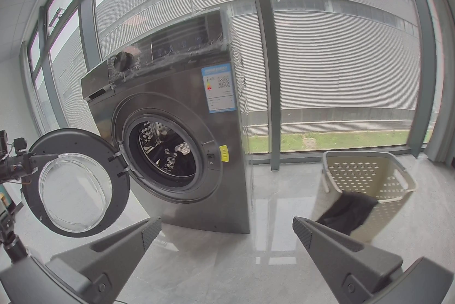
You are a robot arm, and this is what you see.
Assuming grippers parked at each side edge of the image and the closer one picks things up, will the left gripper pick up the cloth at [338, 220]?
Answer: no
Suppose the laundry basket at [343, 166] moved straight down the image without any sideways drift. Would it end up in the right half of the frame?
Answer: yes
